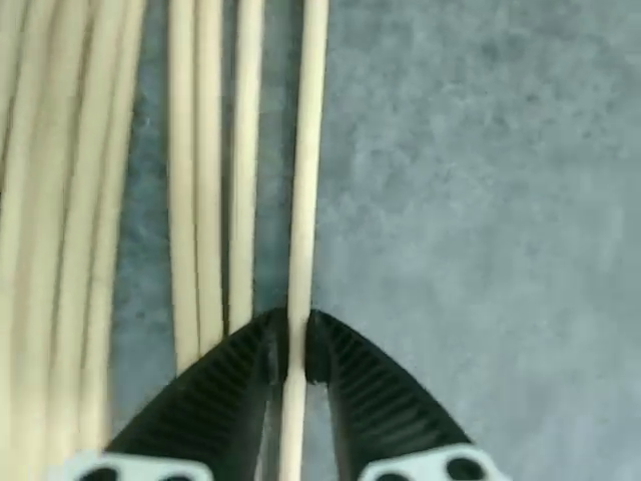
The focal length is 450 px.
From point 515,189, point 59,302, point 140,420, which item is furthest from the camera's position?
point 515,189

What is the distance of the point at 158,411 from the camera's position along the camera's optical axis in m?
0.09

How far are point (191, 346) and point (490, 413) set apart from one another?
89 mm

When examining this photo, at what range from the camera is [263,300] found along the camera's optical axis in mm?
117

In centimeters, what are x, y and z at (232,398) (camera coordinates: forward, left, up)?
(9.1, 2.0, -3.2)

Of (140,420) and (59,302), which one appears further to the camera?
(59,302)

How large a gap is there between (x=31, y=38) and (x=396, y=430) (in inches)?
4.30

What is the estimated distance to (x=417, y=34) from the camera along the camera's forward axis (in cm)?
11.3

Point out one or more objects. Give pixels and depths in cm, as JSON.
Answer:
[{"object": "outermost chopstick", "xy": [305, 150], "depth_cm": 11.1}]

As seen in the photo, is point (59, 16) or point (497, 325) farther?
point (497, 325)

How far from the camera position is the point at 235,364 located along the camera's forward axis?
99 millimetres

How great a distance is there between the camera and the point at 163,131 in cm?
10.7

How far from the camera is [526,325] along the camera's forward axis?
0.439 ft

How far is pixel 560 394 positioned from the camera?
14.0 centimetres

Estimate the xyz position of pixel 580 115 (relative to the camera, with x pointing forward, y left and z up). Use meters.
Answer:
(0.126, -0.069, 0.035)

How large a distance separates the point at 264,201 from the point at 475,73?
0.06 meters

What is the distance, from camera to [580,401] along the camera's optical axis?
0.14 metres

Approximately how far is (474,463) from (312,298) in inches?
2.24
